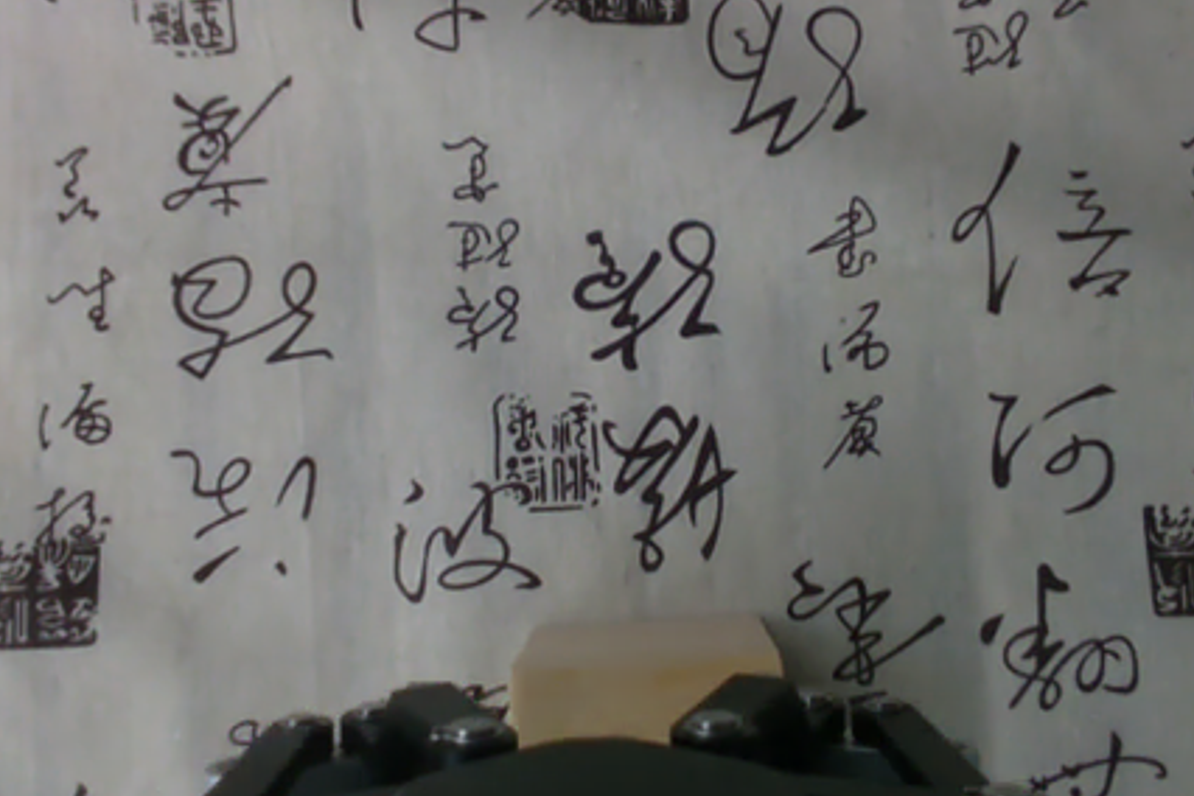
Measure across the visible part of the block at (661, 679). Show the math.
True size ~ 5.9 cm
Opposite edges: (512, 688), (781, 672)
Size in the image = sqrt((781 - 512)**2 + (688 - 672)**2) = 269 px
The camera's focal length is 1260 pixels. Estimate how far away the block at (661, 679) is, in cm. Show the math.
Distance from the camera = focal length * true size / size in the image = 1260 * 5.9 / 269 = 27.6 cm
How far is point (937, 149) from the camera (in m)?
0.341
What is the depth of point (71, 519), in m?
0.341
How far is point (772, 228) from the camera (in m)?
0.341
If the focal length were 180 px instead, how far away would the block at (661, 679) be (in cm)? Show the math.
Distance from the camera = focal length * true size / size in the image = 180 * 5.9 / 269 = 3.9 cm
